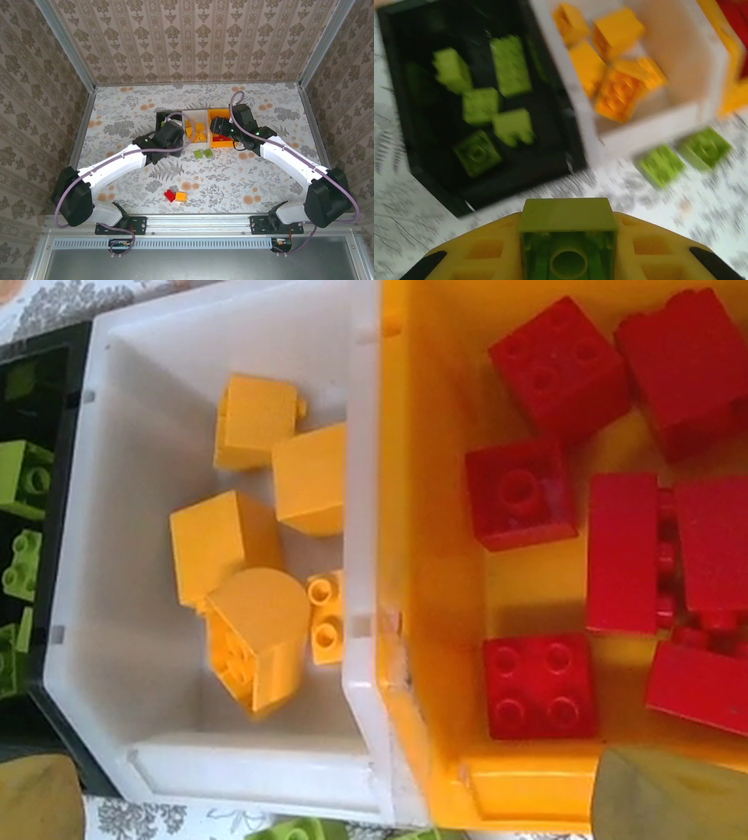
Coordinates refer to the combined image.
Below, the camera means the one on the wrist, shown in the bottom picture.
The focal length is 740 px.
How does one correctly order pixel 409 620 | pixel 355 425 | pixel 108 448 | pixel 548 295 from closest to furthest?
1. pixel 409 620
2. pixel 355 425
3. pixel 548 295
4. pixel 108 448

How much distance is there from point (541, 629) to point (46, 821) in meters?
0.20

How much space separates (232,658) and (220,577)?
0.03m

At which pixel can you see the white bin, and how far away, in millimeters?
(144, 620), 277 millimeters

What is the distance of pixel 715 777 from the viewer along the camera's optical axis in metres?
0.09

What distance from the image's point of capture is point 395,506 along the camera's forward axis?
8.09 inches

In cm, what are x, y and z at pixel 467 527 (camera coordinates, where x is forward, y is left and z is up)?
(25.2, -3.1, 1.1)

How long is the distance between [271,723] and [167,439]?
12.2cm

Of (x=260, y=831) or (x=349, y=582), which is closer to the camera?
(x=349, y=582)

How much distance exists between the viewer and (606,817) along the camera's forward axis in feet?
0.31

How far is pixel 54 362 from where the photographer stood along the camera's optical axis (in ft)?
0.95

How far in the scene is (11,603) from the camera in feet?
1.18

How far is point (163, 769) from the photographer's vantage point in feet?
0.86

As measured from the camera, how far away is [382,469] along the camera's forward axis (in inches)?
8.27

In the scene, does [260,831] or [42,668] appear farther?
[260,831]

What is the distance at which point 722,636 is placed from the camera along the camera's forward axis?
21.9cm

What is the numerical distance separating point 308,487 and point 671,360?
0.422 ft

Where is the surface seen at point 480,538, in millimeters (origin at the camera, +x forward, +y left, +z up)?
(253, -36, 7)
